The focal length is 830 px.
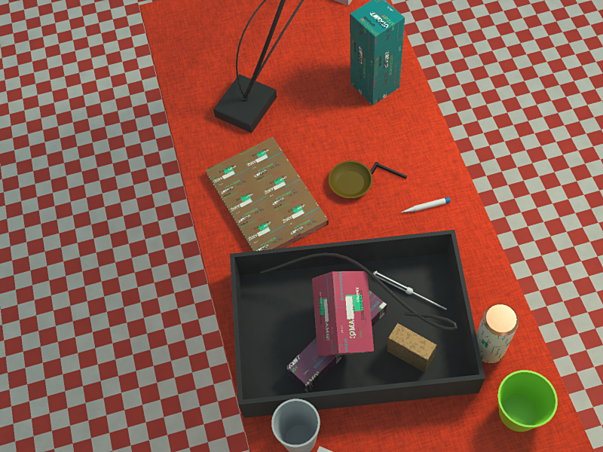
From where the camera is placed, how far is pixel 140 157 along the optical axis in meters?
2.573

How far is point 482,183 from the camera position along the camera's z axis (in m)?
2.457

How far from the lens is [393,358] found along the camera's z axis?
4.473 ft

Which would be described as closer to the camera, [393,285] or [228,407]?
[393,285]

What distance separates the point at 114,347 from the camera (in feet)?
7.474

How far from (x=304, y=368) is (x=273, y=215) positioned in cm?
29.9

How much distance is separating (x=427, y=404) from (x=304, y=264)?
0.315 metres

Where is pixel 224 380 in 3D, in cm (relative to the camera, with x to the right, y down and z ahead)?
(-20.5, 41.3, 221.6)

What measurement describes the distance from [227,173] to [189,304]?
871 mm

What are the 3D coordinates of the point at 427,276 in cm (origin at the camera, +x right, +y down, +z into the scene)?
(21.8, 8.8, 142.9)

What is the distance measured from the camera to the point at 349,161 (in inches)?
60.39

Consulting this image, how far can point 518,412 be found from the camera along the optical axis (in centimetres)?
130.8

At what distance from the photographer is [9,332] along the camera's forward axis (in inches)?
91.25

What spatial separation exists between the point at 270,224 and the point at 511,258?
1079 millimetres

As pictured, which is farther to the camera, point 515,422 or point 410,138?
point 410,138

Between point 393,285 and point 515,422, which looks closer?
point 515,422

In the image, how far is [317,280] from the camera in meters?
1.337
